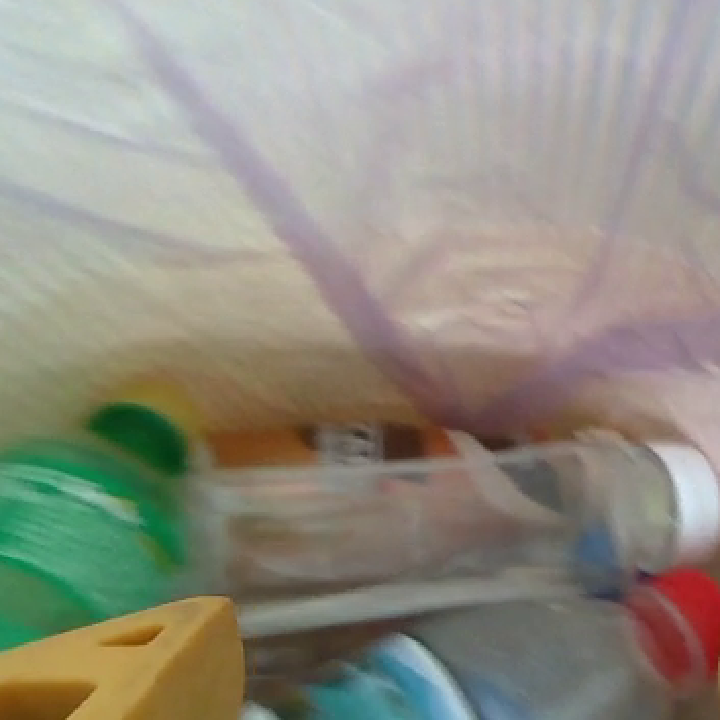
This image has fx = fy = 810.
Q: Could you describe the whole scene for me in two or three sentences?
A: Several plastic bottles lie close together against a pale, translucent plastic sheet or bag with purple streaks. One bottle is green with a green cap, another is clear with a white cap, and a red cap shows at the lower right. A yellow-orange gripper part pokes in at the lower left, and the picture is blurry.
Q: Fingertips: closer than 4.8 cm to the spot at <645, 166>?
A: No.
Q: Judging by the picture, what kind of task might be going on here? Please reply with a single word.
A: Sorting
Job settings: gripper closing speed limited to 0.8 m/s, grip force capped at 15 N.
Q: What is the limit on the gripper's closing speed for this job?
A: 0.8 m/s
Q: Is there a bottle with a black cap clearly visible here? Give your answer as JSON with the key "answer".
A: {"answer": "no"}
